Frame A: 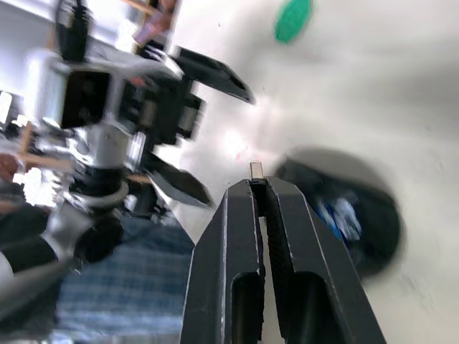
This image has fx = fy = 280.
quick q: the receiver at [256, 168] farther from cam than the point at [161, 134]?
Nope.
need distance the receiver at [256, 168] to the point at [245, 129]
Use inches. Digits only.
8.2
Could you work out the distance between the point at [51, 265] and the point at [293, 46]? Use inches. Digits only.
13.9
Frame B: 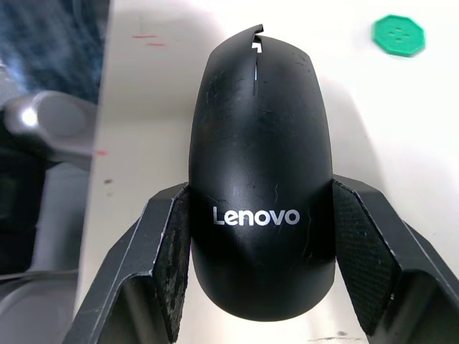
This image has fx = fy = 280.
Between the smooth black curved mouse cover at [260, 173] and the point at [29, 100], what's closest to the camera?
smooth black curved mouse cover at [260, 173]
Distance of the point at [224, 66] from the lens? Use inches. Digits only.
4.1
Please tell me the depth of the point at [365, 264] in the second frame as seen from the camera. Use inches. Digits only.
2.6
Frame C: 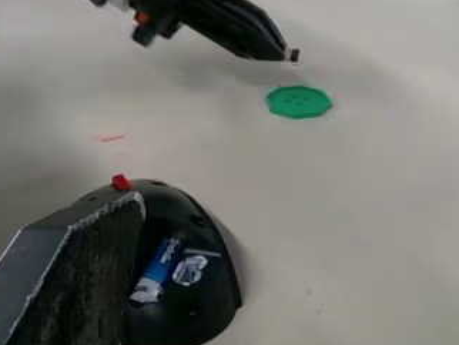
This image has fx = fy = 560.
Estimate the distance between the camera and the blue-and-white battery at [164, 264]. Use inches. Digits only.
8.8
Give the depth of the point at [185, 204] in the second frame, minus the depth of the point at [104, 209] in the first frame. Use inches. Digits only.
-9.7
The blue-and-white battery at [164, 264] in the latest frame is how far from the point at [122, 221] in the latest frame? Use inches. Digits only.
5.2
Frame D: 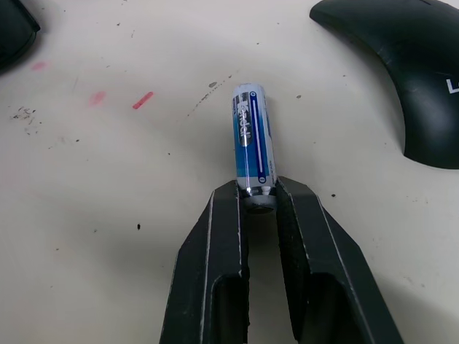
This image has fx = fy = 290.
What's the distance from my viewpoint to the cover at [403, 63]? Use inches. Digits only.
4.2
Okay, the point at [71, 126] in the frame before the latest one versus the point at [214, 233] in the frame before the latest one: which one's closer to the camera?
point at [214, 233] in the frame before the latest one
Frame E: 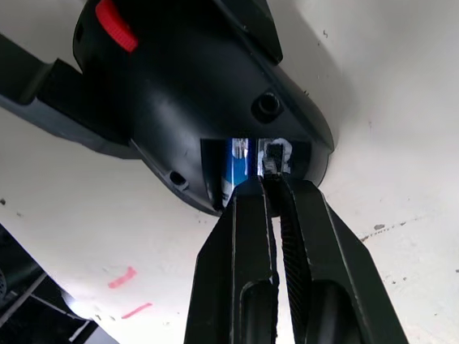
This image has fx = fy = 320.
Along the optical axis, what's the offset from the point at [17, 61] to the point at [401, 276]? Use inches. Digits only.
1.9
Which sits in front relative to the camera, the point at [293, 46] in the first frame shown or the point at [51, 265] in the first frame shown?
point at [293, 46] in the first frame shown
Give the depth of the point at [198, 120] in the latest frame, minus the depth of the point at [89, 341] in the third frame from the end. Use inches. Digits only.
1.1
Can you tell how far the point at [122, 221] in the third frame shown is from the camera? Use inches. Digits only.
3.7
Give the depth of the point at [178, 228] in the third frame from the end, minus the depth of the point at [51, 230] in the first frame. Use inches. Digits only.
-3.2
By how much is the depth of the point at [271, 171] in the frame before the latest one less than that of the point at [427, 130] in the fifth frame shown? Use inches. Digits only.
1.0
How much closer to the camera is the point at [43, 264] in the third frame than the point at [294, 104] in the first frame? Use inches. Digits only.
7.3
